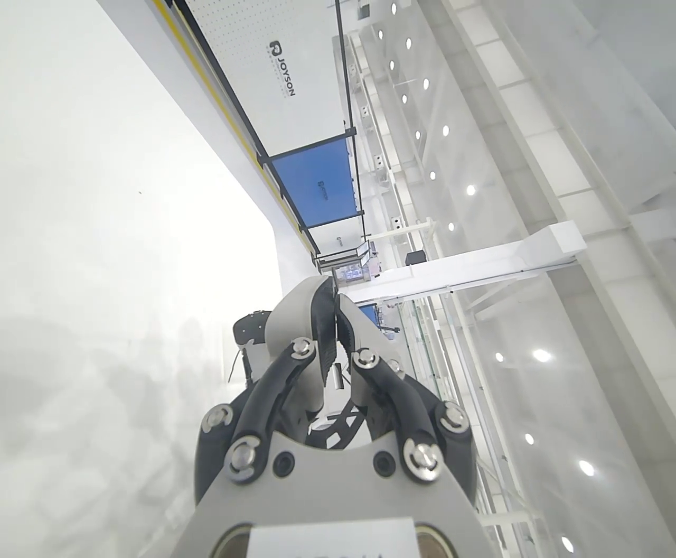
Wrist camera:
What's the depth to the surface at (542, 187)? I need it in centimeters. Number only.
267.2

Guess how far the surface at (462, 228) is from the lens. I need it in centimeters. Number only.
416.9

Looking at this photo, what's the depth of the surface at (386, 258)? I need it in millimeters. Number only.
4794

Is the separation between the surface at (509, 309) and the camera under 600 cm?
Yes

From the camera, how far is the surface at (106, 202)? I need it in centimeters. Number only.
24.0

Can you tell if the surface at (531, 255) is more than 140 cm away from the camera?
Yes

